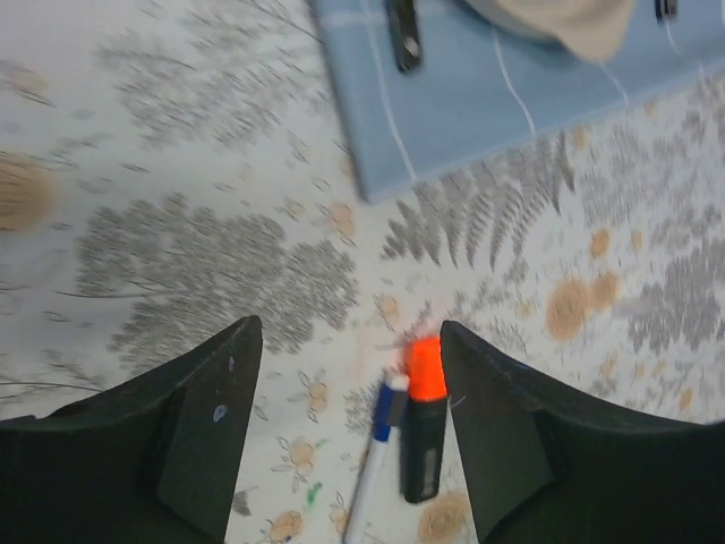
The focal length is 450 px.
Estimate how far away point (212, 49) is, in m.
0.189
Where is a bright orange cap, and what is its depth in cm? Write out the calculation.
Position in the image: (424, 357)
Opposite edges: (420, 339), (429, 400)
Size in the image = sqrt((429 - 420)^2 + (400 - 339)^2) = 62 px
True size: about 3.6 cm
Distance = focal length * true size / size in the image = 450 * 3.6 / 62 = 26.1 cm
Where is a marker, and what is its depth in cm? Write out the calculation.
Position in the image: (424, 425)
Opposite edges: (404, 418), (445, 421)
Size in the image = sqrt((445 - 404)^2 + (421 - 418)^2) = 41 px
True size: about 2.5 cm
Distance = focal length * true size / size in the image = 450 * 2.5 / 41 = 27.4 cm
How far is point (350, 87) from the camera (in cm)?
21.1
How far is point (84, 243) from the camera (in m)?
0.181
